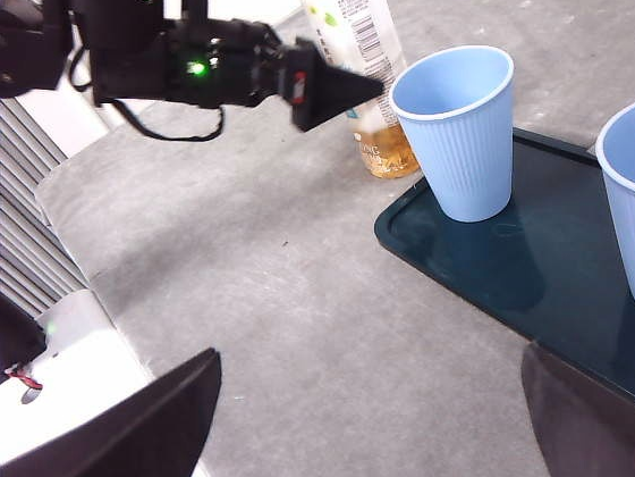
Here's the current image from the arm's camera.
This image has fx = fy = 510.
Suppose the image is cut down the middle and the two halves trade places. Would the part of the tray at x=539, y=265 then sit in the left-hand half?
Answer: Yes
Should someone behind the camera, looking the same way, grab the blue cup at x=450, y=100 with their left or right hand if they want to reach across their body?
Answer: Left
